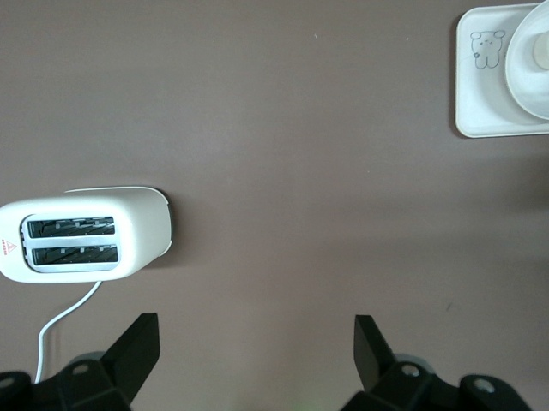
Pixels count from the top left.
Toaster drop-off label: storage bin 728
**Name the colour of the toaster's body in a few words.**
White

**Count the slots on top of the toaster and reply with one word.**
Two

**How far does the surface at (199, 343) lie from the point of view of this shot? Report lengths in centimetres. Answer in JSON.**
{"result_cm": 66.8}

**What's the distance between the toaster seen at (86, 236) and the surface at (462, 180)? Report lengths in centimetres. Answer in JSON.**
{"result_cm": 65.5}

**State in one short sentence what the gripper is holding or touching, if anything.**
The gripper isn't holding or touching anything.

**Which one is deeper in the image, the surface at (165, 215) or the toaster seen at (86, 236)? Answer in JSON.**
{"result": "surface at (165, 215)"}

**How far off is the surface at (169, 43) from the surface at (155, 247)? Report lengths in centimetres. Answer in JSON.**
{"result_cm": 36.6}

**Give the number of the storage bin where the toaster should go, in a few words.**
Bin 728

